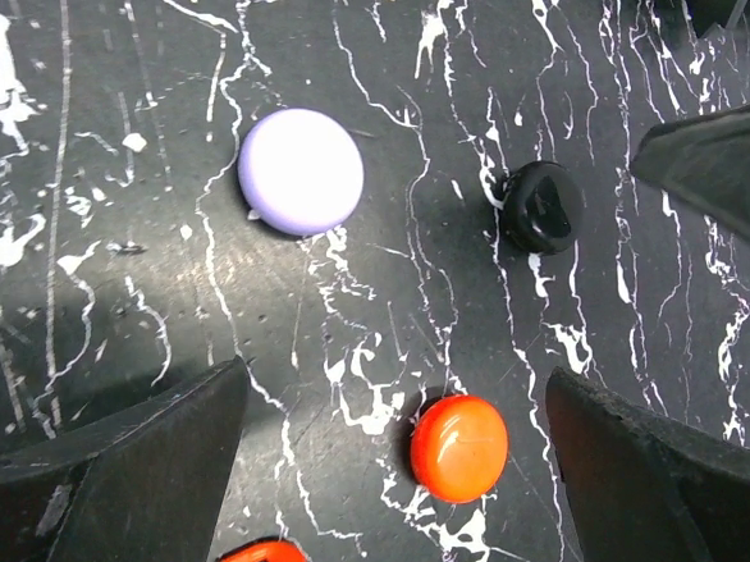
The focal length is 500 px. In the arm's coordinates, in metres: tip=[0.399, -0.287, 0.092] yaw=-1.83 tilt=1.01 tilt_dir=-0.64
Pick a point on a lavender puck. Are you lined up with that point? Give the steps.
Lavender puck: at (301, 170)
Spot straight below the gripper: (308, 358)
Gap right in the picture ≈ -0.012 m
Gap up in the picture ≈ 0.072 m
Picture right, in the arm's axes = (cos(yaw), sin(yaw)) = (cos(-1.83), sin(-1.83)) = (-0.256, -0.967)
Picture up, in the arm's axes = (-sin(yaw), cos(yaw)) = (0.967, -0.256)
Move = gap right · picture right + gap up · picture up = -0.012 · (-0.256, -0.967) + 0.072 · (0.967, -0.256) = (0.073, -0.007) m
Target = tip + move = (0.399, -0.287) + (0.073, -0.007) = (0.472, -0.294) m
Distance to move = √(0.073² + (-0.007)²) = 0.073 m
Lined up (within 0.02 m)? 0.073 ≥ 0.02, so no
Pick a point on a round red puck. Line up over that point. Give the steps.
Round red puck: at (460, 446)
Spot straight below the gripper: (308, 358)
Gap right in the picture ≈ 0.063 m
Gap up in the picture ≈ -0.040 m
Picture right, in the arm's axes = (cos(yaw), sin(yaw)) = (cos(-1.83), sin(-1.83)) = (-0.256, -0.967)
Picture up, in the arm's axes = (-sin(yaw), cos(yaw)) = (0.967, -0.256)
Move = gap right · picture right + gap up · picture up = 0.063 · (-0.256, -0.967) + (-0.040) · (0.967, -0.256) = (-0.055, -0.051) m
Target = tip + move = (0.399, -0.287) + (-0.055, -0.051) = (0.344, -0.338) m
Distance to move = √((-0.055)² + (-0.051)²) = 0.075 m
Lined up before moving (within 0.02 m)? 0.075 ≥ 0.02, so no
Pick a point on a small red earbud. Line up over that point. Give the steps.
Small red earbud: at (265, 561)
Spot straight below the gripper: (308, 358)
Gap right in the picture ≈ -0.018 m
Gap up in the picture ≈ -0.081 m
Picture right, in the arm's axes = (cos(yaw), sin(yaw)) = (cos(-1.83), sin(-1.83)) = (-0.256, -0.967)
Picture up, in the arm's axes = (-sin(yaw), cos(yaw)) = (0.967, -0.256)
Move = gap right · picture right + gap up · picture up = -0.018 · (-0.256, -0.967) + (-0.081) · (0.967, -0.256) = (-0.074, 0.038) m
Target = tip + move = (0.399, -0.287) + (-0.074, 0.038) = (0.325, -0.249) m
Distance to move = √((-0.074)² + 0.038²) = 0.083 m
Lined up before moving (within 0.02 m)? 0.083 ≥ 0.02, so no
